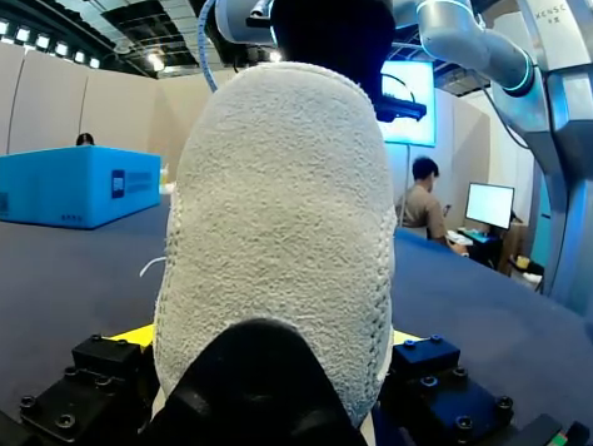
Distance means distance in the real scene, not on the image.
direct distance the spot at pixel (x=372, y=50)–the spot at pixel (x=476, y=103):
4.1 m
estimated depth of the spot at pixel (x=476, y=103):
2.9 m
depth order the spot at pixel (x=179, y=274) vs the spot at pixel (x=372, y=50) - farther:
the spot at pixel (x=372, y=50)
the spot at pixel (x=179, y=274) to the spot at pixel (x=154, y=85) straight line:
3.1 m
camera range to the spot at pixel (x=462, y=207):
2.4 m
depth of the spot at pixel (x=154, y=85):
2.3 m
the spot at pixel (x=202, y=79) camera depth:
2.3 m
